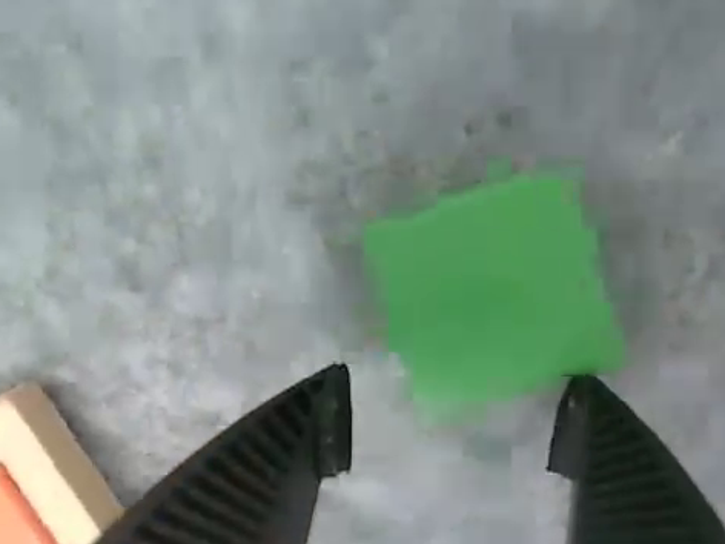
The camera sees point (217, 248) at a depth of 133 mm.
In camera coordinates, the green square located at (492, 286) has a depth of 120 mm.
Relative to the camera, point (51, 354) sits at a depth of 144 mm.
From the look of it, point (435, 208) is 121 mm from the camera.
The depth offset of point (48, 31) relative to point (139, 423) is -20 mm.
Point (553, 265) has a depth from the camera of 118 mm.
